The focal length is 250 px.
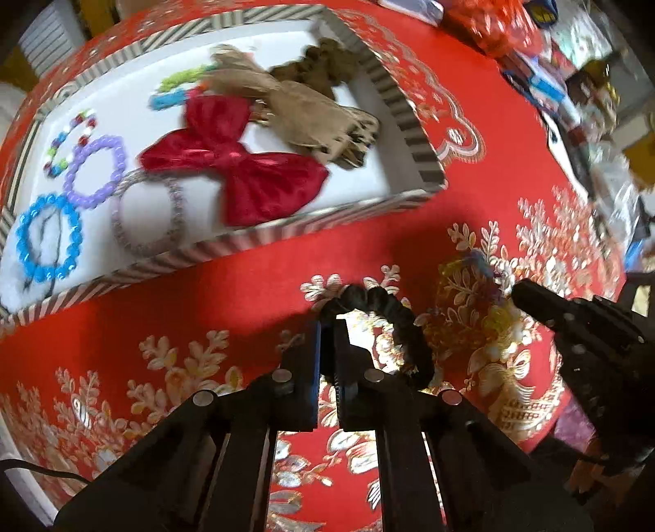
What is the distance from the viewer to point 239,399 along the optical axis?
6.9cm

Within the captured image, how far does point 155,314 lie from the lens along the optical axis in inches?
4.38

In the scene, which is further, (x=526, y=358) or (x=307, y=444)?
(x=526, y=358)

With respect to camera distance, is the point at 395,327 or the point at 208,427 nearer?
the point at 208,427

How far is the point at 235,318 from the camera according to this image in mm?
119

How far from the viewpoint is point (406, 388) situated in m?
0.070

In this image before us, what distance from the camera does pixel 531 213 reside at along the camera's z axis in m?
0.167

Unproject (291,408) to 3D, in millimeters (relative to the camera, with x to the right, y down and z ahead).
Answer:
(-10, 42, 68)

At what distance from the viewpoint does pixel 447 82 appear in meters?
0.183

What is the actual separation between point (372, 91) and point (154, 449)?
19.9 cm

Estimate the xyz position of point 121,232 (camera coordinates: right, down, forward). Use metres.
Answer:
(-0.116, -0.020, 0.109)

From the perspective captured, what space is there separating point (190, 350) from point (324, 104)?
150 mm

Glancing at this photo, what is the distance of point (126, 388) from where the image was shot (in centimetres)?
10.0

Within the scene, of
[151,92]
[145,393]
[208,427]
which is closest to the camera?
[208,427]

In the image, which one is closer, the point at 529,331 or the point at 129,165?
the point at 129,165

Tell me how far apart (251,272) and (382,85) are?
0.138 metres

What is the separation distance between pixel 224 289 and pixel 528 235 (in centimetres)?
23.0

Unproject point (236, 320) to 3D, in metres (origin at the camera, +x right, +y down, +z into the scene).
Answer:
(-0.044, 0.026, 0.119)

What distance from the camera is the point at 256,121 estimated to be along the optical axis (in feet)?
0.426

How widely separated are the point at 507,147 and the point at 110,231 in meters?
0.327

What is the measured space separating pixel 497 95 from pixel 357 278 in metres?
0.302

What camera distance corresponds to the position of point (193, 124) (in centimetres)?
11.1

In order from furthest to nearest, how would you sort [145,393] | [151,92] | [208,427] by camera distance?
[151,92] > [145,393] > [208,427]
